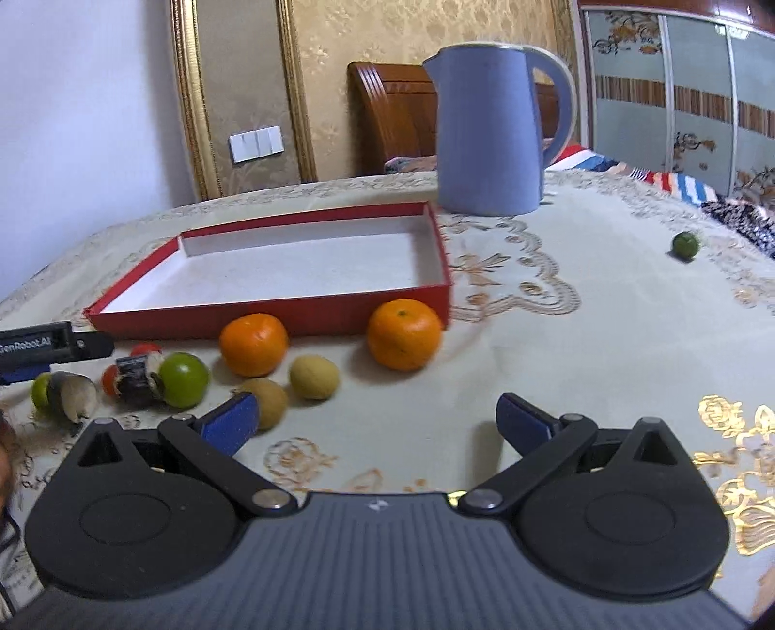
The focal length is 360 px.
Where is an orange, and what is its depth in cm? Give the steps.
Location: (405, 329)
Edge pixels: (367, 327), (439, 341)
Size in the image = √((439 − 367)² + (341 − 327)²) = 73 px
Physical size ≈ 4.3 cm
Distance from the camera = focal length × physical size ÷ size in the image = 360 × 4.3 ÷ 73 = 21.2 cm
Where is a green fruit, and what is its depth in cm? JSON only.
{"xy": [184, 375], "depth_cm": 18.8}
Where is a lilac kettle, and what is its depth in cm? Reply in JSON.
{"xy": [493, 158], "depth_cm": 41.3}
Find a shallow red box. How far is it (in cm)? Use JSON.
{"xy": [321, 270], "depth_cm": 34.0}
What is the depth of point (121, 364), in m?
0.191
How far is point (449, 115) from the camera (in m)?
0.421
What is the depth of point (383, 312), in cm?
21.3
